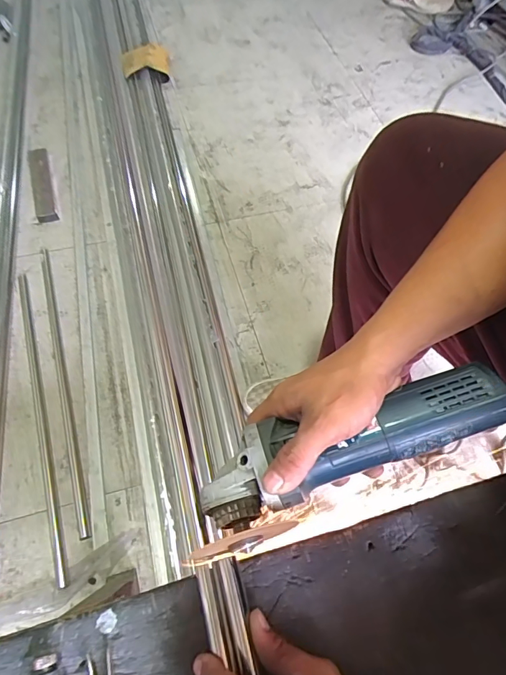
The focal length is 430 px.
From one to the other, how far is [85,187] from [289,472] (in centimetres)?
107.5

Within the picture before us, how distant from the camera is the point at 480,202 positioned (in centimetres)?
33.8

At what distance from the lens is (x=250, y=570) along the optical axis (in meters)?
0.38

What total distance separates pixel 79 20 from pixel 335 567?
1879mm

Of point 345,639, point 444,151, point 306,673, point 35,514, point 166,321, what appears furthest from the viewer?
point 166,321

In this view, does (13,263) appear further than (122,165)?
No

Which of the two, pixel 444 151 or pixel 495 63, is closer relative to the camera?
pixel 444 151

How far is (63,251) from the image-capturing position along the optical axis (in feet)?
3.37

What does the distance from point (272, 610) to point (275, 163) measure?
1.14 metres

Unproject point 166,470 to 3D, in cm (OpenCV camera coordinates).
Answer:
(-15.4, 23.7, 76.8)

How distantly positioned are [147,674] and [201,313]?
0.69m

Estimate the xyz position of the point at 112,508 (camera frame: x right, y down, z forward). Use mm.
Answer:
(-247, 301, 762)

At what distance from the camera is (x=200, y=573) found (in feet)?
1.24

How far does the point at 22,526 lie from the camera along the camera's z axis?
0.73 m

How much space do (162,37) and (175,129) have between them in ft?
1.72

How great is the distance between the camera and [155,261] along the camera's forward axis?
1.00 m

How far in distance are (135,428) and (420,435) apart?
608mm

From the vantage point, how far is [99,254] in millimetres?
1026

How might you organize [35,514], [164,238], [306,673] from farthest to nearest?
[164,238]
[35,514]
[306,673]

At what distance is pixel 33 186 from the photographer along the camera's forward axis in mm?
1121

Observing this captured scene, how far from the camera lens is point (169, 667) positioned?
1.125ft

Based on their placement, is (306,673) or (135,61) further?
(135,61)

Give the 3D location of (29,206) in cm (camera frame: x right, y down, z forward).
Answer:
(-56.0, -33.0, 108.5)
